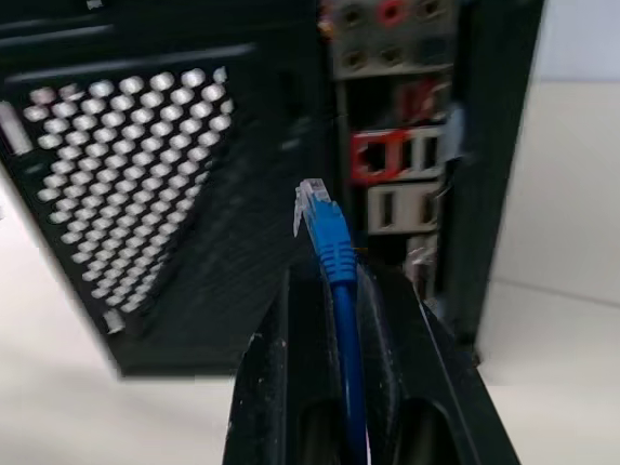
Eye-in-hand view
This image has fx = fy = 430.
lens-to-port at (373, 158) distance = 151mm
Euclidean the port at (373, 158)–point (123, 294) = 127mm
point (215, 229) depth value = 169mm
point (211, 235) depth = 170mm
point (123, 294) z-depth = 191mm
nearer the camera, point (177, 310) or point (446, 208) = point (446, 208)
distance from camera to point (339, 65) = 132mm
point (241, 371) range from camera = 65mm
